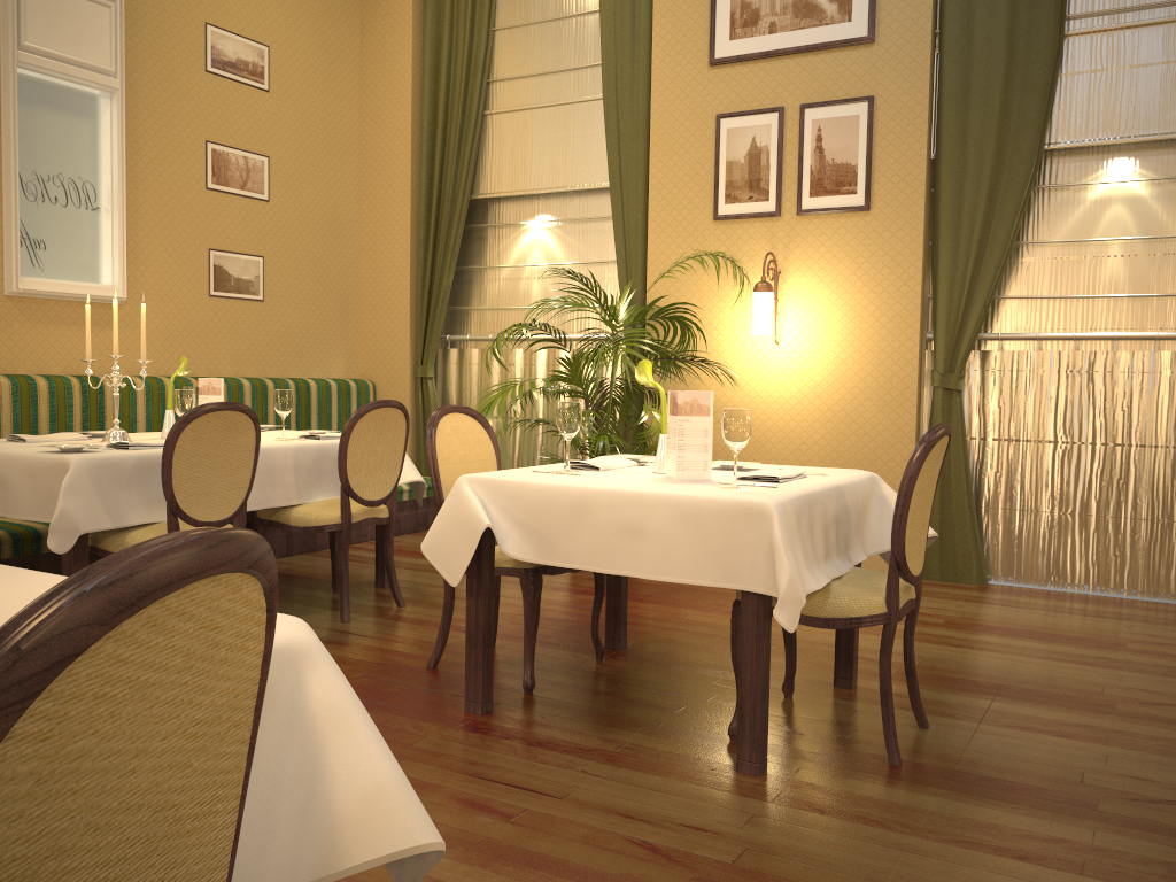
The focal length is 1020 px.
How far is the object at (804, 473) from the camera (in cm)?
341.5
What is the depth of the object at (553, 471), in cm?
326.8
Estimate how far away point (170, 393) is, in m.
4.563
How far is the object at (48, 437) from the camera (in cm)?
428.2
